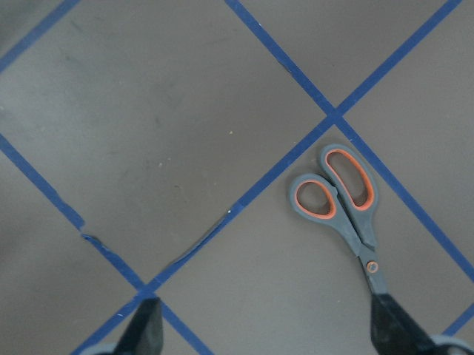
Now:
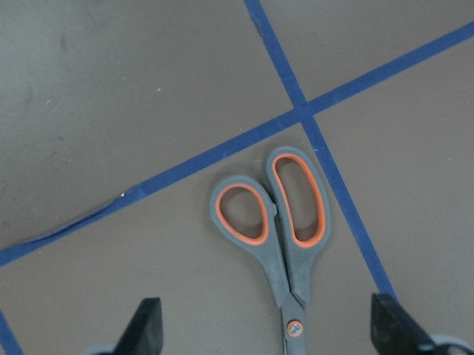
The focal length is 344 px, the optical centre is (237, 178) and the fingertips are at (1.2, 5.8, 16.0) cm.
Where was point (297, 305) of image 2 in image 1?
[369, 251]
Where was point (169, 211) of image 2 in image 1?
[263, 212]
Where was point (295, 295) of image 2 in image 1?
[366, 244]
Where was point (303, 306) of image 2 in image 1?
[373, 250]
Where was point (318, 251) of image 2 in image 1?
[373, 210]
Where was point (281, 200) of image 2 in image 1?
[338, 183]
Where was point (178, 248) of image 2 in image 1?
[276, 236]
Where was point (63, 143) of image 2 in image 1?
[179, 189]
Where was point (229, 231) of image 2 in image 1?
[309, 215]
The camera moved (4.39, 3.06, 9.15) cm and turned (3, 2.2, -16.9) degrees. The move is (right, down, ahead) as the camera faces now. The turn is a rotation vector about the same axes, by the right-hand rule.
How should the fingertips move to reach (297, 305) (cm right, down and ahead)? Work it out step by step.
Same point in image 1: (369, 251)
Lens distortion: small
Corrected for the turn = (369, 251) rotated by (-3, -2.2, 16.9) degrees = (327, 302)
Parallax in x = 327 - 297 = 30 px
Pixels from centre = 327 - 237 = 90 px
Depth = (focal length · move right - pixels from centre · move ahead) / parallax = (344 · 4.39 - 90 · 9.15) / 30 = (1510.16 - 823.5) / 30 = 686.66 / 30 = 22.9 cm
Right of the camera = (x - centre x) · depth / focal length = (297 - 237) · 22.9 / 344 = 4.0 cm
Down from the camera = (y - centre y) · depth / focal length = (305 - 178) · 22.9 / 344 = 8.5 cm
From the fingertips = (right, down, depth) - fingertips = (4.0, 8.5, 22.9) - (1.2, 5.8, 16.0) = (2.8, 2.7, 6.9) cm
If I closed now, would that point be between the fingertips? no
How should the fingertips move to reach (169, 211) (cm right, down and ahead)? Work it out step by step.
Same point in image 1: (263, 212)
Lens distortion: small
Corrected for the turn = (263, 212) rotated by (-3, -2.2, 16.9) degrees = (236, 234)
Parallax in x = 236 - 169 = 67 px
Pixels from centre = 236 - 237 = -1 px
Depth = (focal length · move right - pixels from centre · move ahead) / parallax = (344 · 4.39 - (-1) · 9.15) / 67 = (1510.16 - (-9.15)) / 67 = 1519.31 / 67 = 22.7 cm
Right of the camera = (x - centre x) · depth / focal length = (169 - 237) · 22.7 / 344 = -4.5 cm
Down from the camera = (y - centre y) · depth / focal length = (211 - 178) · 22.7 / 344 = 2.2 cm
From the fingertips = (right, down, depth) - fingertips = (-4.5, 2.2, 22.7) - (1.2, 5.8, 16.0) = (-5.7, -3.6, 6.7) cm
If I closed now, would that point be between the fingertips? no
